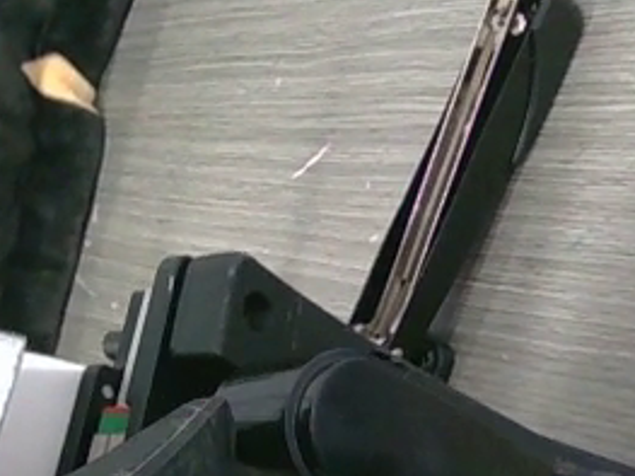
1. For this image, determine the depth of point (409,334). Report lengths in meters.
0.333m
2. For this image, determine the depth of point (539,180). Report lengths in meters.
0.332m
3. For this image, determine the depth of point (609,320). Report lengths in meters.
0.296m
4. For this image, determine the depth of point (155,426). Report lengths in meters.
0.135m
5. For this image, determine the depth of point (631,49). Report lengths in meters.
0.317m
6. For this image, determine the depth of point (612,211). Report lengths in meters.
0.306m
